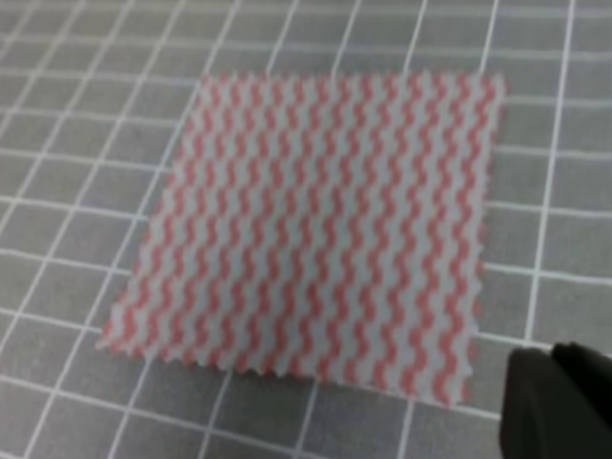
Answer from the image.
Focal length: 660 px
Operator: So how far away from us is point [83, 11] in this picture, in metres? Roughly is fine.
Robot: 0.56 metres
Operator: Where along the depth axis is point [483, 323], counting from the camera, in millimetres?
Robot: 360 millimetres
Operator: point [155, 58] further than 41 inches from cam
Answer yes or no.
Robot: no
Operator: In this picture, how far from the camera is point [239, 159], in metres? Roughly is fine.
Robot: 0.44 metres
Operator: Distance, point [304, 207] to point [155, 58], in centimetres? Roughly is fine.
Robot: 19 centimetres
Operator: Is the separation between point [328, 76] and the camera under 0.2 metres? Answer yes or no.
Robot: no
